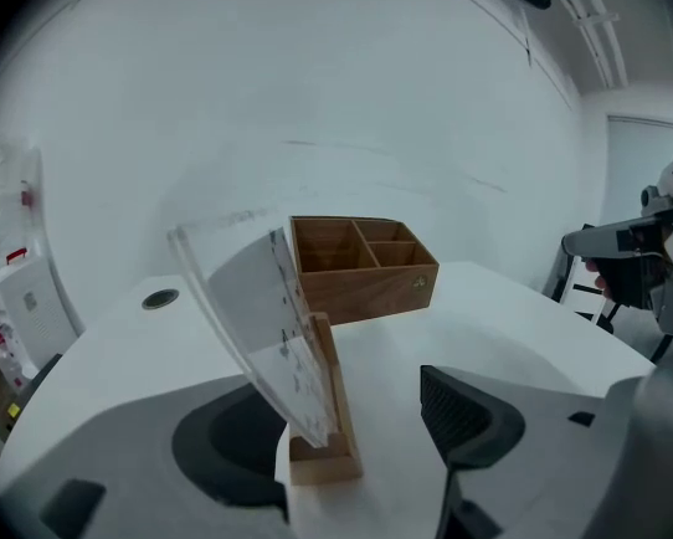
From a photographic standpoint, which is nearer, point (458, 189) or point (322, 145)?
point (322, 145)

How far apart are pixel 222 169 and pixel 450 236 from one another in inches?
34.49

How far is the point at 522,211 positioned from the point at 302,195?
1.225 metres

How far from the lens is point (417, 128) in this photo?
0.544 meters

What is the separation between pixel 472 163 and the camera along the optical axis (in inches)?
24.72

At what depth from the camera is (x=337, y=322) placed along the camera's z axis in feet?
0.792

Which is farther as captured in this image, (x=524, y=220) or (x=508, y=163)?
(x=524, y=220)

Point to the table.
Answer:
(518, 323)

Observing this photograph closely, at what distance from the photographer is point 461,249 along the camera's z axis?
0.767 metres

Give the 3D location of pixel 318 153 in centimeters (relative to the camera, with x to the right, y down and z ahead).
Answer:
(-6.0, -35.0, 52.2)

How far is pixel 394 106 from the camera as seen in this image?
0.503 metres

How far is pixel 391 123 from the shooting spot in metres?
0.524

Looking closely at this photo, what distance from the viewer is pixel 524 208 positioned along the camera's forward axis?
2.571 ft

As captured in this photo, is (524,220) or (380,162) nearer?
(380,162)

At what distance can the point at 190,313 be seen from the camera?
10.26 inches

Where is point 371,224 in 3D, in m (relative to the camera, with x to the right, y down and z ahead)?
(0.060, -0.079, 0.317)

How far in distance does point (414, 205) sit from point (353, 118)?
0.365m

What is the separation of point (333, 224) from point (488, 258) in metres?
0.994
